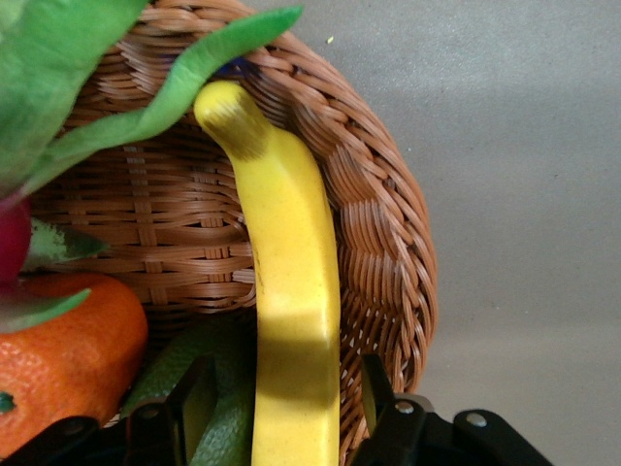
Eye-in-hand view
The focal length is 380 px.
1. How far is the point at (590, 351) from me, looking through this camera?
It's 10.0 inches away.
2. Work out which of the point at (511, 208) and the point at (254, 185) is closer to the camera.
The point at (254, 185), by the look of it.
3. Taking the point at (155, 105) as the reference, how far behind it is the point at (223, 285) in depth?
3.6 inches.
